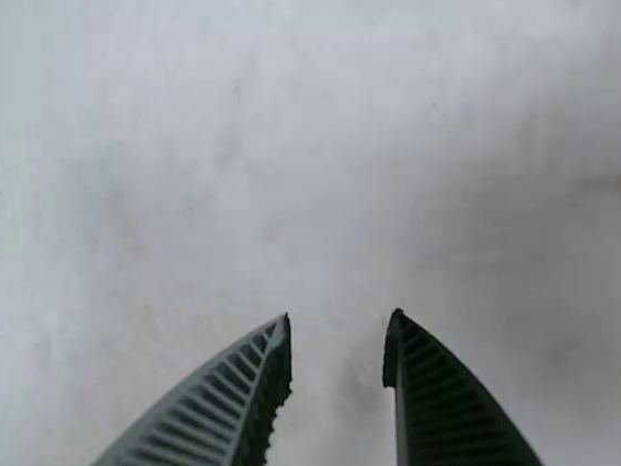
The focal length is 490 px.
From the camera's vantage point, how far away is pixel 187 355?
15.0 cm

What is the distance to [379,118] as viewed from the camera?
144 millimetres

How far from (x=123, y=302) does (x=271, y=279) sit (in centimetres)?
5.1

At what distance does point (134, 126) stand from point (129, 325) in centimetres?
6.6

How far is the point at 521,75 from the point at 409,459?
104 mm

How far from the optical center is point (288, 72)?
154 mm

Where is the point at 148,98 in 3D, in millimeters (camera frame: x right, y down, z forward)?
(-54, -45, 168)

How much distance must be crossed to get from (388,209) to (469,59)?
1.86 inches

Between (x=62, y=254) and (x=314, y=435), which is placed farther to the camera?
(x=62, y=254)

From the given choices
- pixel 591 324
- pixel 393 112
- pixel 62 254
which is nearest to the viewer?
pixel 591 324

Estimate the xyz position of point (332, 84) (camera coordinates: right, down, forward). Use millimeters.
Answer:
(7, -44, 149)

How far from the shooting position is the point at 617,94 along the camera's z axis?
0.415ft

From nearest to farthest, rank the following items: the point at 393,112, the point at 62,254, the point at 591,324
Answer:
the point at 591,324 → the point at 393,112 → the point at 62,254

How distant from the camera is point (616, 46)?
12.8 cm

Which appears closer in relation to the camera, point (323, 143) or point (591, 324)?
point (591, 324)

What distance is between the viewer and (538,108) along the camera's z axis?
0.131 m

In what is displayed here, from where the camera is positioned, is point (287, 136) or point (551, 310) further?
point (287, 136)

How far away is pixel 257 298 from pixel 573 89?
10.3cm

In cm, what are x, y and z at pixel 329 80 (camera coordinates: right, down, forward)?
(0.6, -4.6, 15.0)

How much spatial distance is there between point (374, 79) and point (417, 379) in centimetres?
8.8

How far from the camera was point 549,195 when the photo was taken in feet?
0.418

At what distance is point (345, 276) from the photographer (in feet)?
0.459

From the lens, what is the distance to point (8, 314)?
0.567 feet
